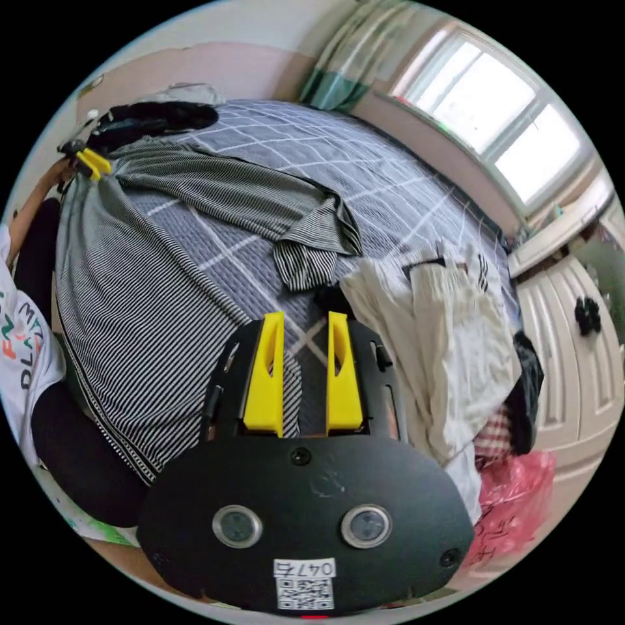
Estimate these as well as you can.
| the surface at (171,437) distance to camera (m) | 0.135 |
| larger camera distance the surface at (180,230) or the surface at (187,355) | surface at (180,230) |
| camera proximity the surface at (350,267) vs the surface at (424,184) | surface at (350,267) |
